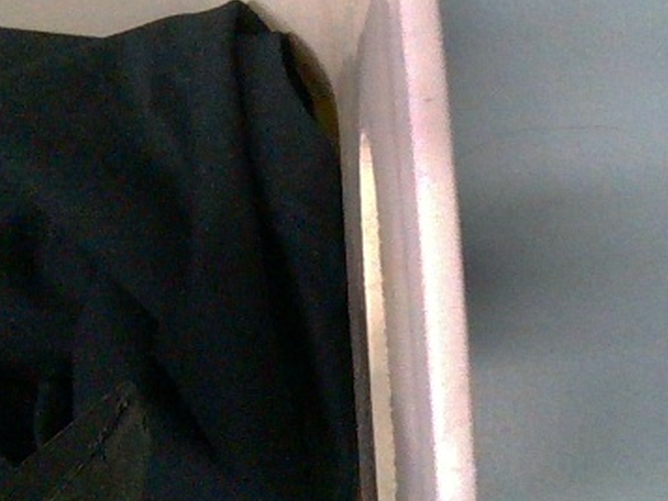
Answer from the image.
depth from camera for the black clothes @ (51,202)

20.7 cm.

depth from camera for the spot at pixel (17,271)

23.7 cm.

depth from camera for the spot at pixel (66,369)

24.6 cm.

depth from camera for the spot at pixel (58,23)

25.2 cm.

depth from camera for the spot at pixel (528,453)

29.1 cm.

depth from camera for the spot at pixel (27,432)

24.4 cm.

